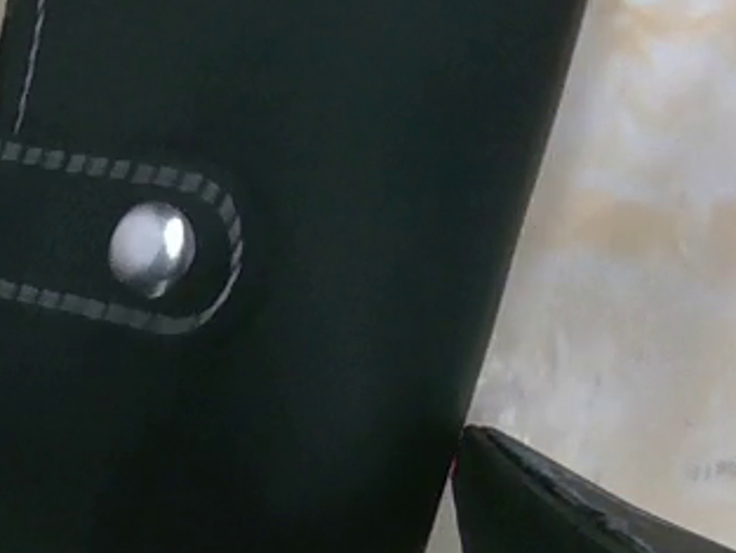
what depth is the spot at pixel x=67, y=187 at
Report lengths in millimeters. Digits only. 114
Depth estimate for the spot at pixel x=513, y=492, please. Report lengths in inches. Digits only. 5.1
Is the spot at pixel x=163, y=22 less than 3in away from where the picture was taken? nope
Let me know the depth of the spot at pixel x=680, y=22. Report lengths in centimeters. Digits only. 15.9
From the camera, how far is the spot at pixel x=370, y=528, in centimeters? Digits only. 13.1
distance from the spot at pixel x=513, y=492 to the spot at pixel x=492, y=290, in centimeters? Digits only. 2.6
